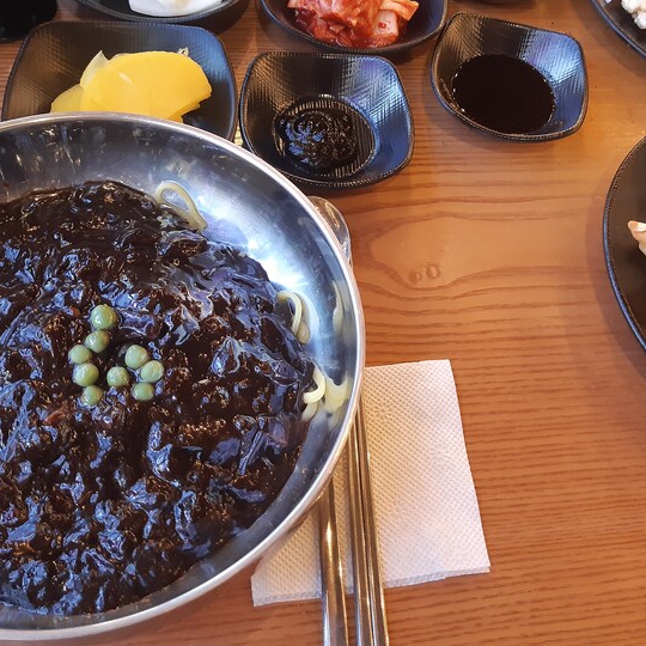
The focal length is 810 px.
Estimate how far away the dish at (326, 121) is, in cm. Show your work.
Endpoints: (240, 120), (412, 120)
Actual span ≈ 9.7 cm
Apparent span = 412 − 240 = 172 px
Distance from the camera = focal length × actual span / apparent span = 810 × 9.7 / 172 = 45.7 cm
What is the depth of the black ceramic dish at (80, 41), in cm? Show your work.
Endpoints: (9, 73), (237, 91)
Actual span ≈ 12.2 cm
Apparent span = √((237 − 9)² + (91 − 73)²) = 229 px
Distance from the camera = focal length × actual span / apparent span = 810 × 12.2 / 229 = 43.2 cm
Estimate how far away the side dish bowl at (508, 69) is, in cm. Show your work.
Endpoints: (430, 76), (587, 76)
Actual span ≈ 9.6 cm
Apparent span = 587 − 430 = 157 px
Distance from the camera = focal length × actual span / apparent span = 810 × 9.6 / 157 = 49.5 cm
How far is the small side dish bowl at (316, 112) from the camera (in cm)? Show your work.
Endpoints: (240, 121), (412, 121)
Actual span ≈ 9.7 cm
Apparent span = 412 − 240 = 172 px
Distance from the camera = focal length × actual span / apparent span = 810 × 9.7 / 172 = 45.7 cm
